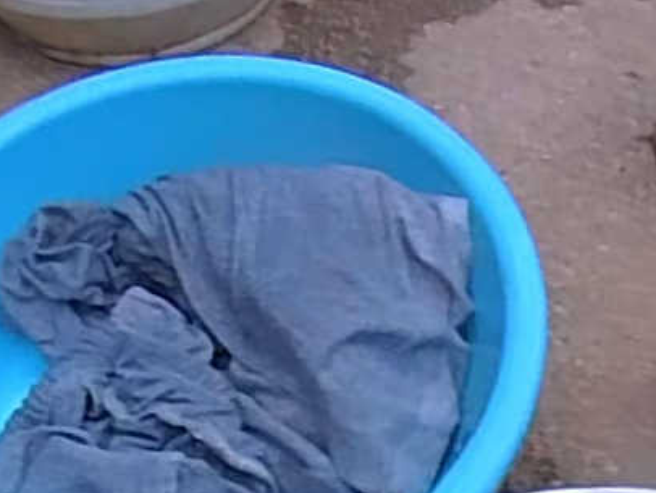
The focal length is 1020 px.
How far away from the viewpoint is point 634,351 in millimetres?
627

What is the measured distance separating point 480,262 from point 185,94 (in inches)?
8.13

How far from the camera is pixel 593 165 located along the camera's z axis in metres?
0.723

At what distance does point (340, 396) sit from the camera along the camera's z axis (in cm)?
51.9

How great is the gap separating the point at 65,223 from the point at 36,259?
33 mm

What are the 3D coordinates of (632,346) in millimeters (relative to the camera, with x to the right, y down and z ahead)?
(185, 60, 629)

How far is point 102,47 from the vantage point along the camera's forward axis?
2.596 ft

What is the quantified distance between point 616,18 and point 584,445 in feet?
1.289

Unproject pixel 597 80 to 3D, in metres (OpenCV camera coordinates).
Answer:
(0.206, -0.128, 0.778)

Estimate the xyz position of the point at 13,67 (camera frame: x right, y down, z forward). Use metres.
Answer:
(-0.255, -0.146, 0.818)

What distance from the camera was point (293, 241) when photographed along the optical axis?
1.784ft

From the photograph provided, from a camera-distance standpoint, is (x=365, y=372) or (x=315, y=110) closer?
(x=365, y=372)

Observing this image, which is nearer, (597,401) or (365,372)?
(365,372)

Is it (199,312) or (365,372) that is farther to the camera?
(199,312)

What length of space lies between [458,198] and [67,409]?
0.238m

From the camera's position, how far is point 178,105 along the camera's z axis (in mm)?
619

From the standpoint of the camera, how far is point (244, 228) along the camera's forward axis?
57.3 cm

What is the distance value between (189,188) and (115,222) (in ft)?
0.160

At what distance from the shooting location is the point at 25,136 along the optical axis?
1.981ft

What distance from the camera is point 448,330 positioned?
21.54 inches

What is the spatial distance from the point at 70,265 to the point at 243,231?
112mm
